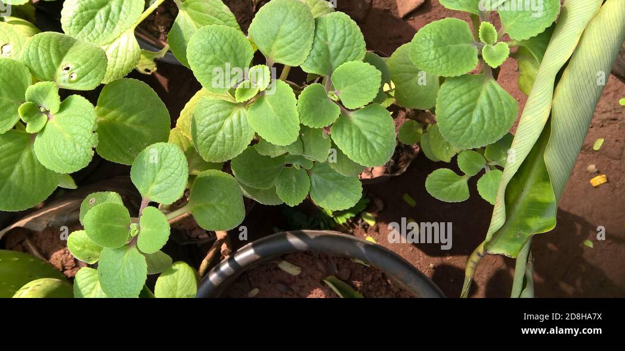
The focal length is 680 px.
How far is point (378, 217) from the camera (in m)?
0.923
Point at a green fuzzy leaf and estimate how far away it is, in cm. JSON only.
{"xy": [11, 173], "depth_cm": 58.1}
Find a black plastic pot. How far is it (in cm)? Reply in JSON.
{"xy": [324, 247], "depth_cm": 75.9}
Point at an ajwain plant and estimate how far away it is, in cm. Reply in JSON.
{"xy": [472, 65], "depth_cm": 57.7}
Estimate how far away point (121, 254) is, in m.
0.592
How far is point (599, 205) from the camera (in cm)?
90.4
